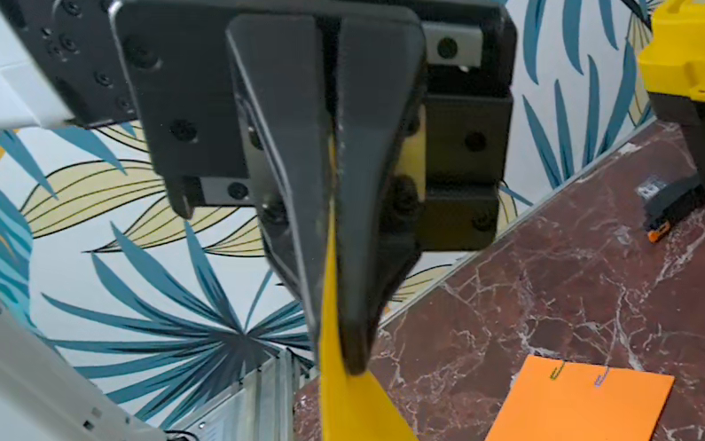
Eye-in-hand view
Quick one: the point at 363,252 or the point at 225,45, which is farther out from the camera? Answer in a sentence.
=> Comparing how far the point at 225,45 and the point at 363,252 are from the camera, the farther is the point at 225,45.
Which one is closer up, the point at 638,85 or the point at 120,3? Answer in a sentence.
=> The nearer to the camera, of the point at 638,85 and the point at 120,3, is the point at 120,3.
Can you tell how far the point at 227,414 is from the camera (mm)? Answer in a sentence.
=> Along the camera's viewing axis, the point at 227,414 is 822 millimetres out.
